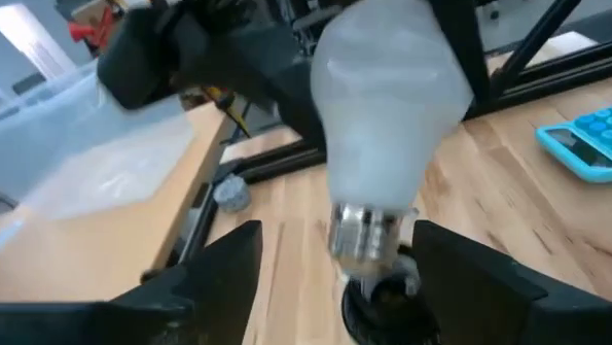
For this image, is the camera closer to pixel (515, 187) or not, when compared with pixel (119, 150)? Yes.
When you look at this picture and think about how far things are from the camera, which would you say is nearer, pixel (516, 305) or pixel (321, 187)? Pixel (516, 305).
I want to know how far pixel (610, 136) is from the camera. 0.375 meters.
More than 0.1 meters between the camera and pixel (598, 182)? Yes.
Estimate how far pixel (515, 187) lies from pixel (610, 136) in the physical scene. 0.118 meters.
Report the depth value at pixel (175, 112). 0.818 meters.
